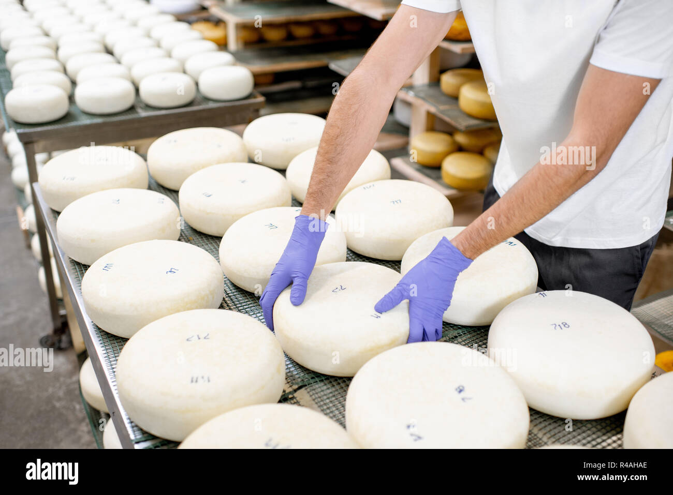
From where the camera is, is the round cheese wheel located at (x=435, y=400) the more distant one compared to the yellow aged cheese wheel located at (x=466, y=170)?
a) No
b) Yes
a)
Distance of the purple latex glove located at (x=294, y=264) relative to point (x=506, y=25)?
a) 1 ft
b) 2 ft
b)
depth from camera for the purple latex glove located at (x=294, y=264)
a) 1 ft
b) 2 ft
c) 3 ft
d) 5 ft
d)
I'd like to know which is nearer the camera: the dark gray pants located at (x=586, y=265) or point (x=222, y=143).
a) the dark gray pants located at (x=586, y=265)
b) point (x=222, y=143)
a)
